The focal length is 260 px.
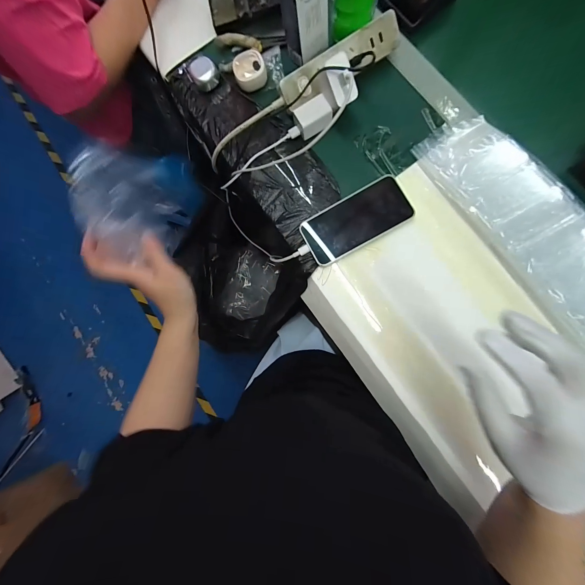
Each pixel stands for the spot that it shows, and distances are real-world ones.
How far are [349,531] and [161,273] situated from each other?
0.354 metres

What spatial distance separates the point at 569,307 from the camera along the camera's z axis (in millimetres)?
322

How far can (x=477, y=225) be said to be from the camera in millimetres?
352

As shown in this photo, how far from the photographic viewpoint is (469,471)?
1.123 ft

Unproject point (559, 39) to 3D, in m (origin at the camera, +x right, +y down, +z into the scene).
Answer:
(0.527, -0.498, 0.511)

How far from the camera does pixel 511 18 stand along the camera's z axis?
21.54 inches

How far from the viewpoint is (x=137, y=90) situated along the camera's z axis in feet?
1.757

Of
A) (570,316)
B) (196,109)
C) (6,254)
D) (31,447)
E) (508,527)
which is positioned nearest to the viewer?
(508,527)

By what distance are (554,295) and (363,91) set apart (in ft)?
1.269

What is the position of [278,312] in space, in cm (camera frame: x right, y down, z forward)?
(-2.6, 3.7, 48.0)

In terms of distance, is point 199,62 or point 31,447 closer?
point 199,62

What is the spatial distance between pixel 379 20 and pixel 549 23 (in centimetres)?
44.9

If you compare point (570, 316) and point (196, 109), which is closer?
point (570, 316)

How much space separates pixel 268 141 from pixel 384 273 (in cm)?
27.6

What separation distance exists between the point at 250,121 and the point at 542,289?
47.0 centimetres

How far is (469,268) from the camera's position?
352mm

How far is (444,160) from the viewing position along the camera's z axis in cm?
36.7

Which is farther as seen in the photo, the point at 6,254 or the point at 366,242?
the point at 6,254

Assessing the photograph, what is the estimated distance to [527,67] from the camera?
0.577 m

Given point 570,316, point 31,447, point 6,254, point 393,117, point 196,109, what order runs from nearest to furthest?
1. point 570,316
2. point 393,117
3. point 196,109
4. point 31,447
5. point 6,254

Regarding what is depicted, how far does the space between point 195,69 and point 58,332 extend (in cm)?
141.6

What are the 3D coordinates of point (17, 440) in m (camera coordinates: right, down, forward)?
(-1.206, 0.651, 1.140)

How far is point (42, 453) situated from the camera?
3.712ft
